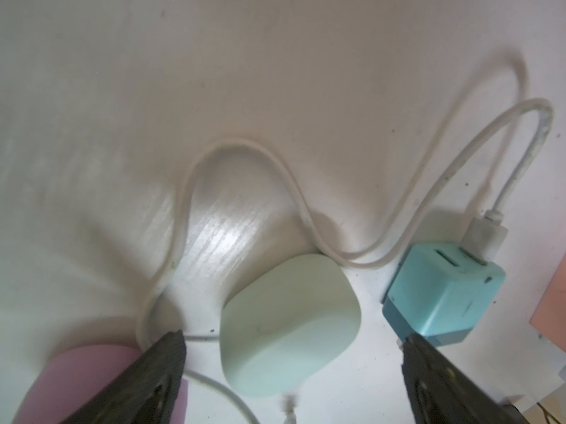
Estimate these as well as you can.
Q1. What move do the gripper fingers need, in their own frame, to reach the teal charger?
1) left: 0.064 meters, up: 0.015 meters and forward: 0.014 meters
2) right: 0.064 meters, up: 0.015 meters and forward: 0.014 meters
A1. 2

